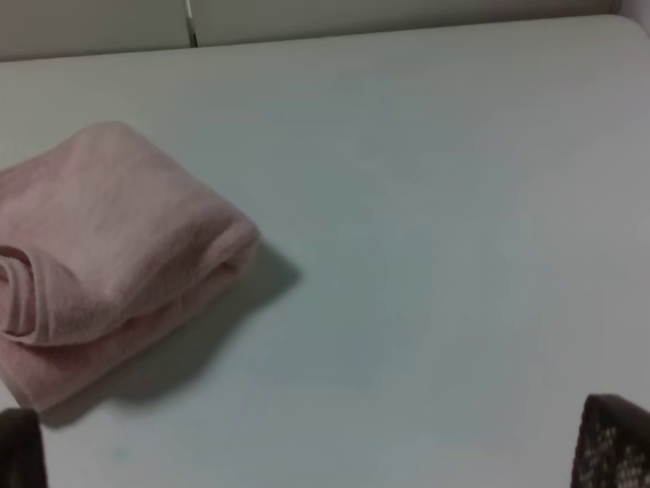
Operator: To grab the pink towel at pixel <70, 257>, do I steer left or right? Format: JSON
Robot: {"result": "left"}
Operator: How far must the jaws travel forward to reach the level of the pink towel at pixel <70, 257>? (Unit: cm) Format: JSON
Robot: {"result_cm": 30.4}
